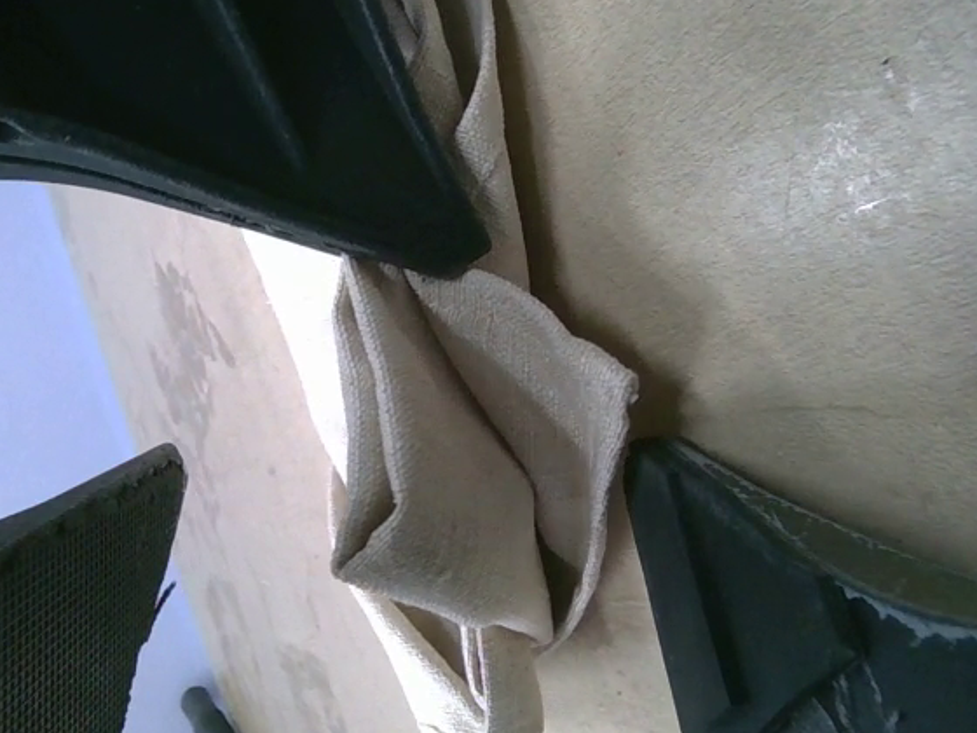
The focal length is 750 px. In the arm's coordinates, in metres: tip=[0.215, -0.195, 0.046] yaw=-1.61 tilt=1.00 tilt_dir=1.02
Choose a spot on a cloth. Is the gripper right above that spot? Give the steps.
Cloth: pixel (485, 398)
Going straight down, the gripper lands at: (564, 402)
Offset right in the image ≈ 0.003 m
Offset up in the image ≈ 0.010 m
Image right, in the arm's axes = (cos(yaw), sin(yaw)) = (cos(-1.61), sin(-1.61)) = (-0.039, -0.999)
Image up, in the arm's axes = (-sin(yaw), cos(yaw)) = (0.999, -0.039)
Move = offset right × image right + offset up × image up = 0.003 × (-0.039, -0.999) + 0.010 × (0.999, -0.039) = (0.010, -0.003) m
New position = tip + move = (0.215, -0.195) + (0.010, -0.003) = (0.225, -0.198) m
Distance to move = √(0.010² + (-0.003)²) = 0.010 m
Lined up (within 0.02 m)? 0.010 < 0.02, so yes
